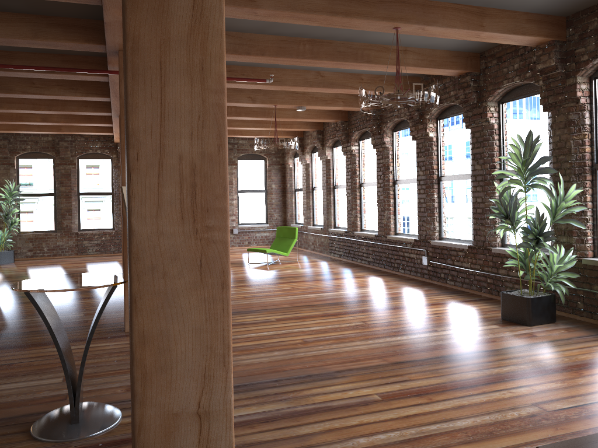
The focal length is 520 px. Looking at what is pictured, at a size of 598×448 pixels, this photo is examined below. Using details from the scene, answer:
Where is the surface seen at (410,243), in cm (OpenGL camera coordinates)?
(196, -76, -908)

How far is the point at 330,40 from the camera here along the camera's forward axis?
6.45m

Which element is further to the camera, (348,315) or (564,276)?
(348,315)

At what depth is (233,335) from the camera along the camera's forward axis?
5.40 metres

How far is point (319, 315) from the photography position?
624cm

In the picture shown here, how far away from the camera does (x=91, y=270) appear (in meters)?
11.1

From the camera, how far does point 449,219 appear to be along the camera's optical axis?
27.1 feet

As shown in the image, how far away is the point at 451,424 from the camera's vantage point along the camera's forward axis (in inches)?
125

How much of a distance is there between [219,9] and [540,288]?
5934mm

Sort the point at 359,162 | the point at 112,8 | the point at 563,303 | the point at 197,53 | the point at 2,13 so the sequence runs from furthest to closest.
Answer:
the point at 359,162 → the point at 563,303 → the point at 2,13 → the point at 112,8 → the point at 197,53

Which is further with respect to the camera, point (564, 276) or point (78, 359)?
point (564, 276)

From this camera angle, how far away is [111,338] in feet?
17.8

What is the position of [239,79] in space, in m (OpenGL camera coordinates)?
(-0.80, 1.62, -6.89)

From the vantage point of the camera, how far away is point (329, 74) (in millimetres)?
8028

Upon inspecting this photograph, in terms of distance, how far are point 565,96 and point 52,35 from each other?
563cm

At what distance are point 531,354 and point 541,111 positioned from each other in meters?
3.29

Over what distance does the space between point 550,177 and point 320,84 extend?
3.57 metres

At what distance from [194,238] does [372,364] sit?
3.25 metres

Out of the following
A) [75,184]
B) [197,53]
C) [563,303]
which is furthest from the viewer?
[75,184]

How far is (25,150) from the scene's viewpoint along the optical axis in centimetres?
1356

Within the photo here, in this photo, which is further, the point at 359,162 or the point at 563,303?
the point at 359,162

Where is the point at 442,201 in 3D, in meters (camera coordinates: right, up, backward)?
(2.35, -0.02, -8.43)

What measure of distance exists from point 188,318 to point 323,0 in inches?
159
